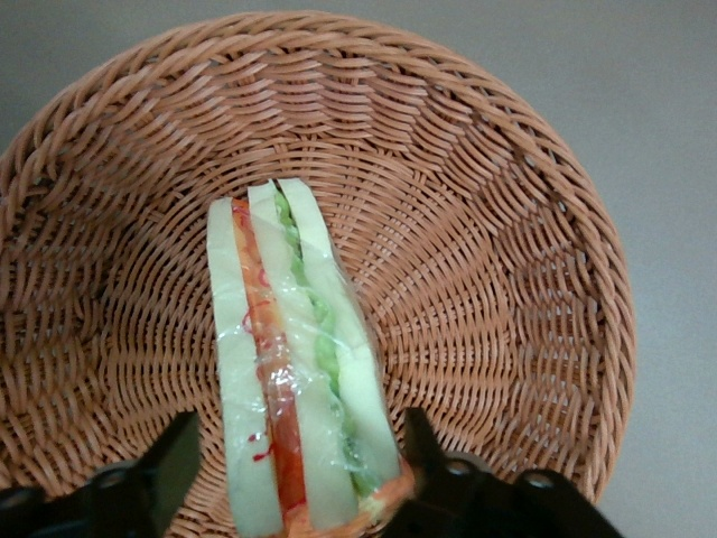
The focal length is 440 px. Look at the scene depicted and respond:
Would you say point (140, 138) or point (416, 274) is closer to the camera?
point (140, 138)

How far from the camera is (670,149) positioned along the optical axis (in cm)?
23.1

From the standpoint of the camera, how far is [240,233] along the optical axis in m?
0.177

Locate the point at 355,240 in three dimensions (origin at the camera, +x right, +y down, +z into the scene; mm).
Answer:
(-3, -17, 218)

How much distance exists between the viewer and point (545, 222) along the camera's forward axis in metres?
0.194

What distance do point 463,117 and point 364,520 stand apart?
0.154 meters

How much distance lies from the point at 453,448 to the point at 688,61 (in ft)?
0.779

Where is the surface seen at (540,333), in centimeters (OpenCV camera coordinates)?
(9.0, 2.9, 21.7)

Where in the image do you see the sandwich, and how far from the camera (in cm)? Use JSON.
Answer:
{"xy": [292, 371], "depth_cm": 13.1}

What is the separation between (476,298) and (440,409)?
0.201ft

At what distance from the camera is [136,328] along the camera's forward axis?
0.222m

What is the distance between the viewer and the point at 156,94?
0.178 m

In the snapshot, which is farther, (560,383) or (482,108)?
(560,383)

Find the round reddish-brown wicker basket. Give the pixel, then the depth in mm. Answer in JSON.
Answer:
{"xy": [504, 224], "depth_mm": 212}

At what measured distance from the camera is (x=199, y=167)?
0.693ft

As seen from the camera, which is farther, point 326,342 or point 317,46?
point 317,46

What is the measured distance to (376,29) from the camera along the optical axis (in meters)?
0.170

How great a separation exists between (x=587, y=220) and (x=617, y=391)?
0.257ft

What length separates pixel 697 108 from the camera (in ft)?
0.751
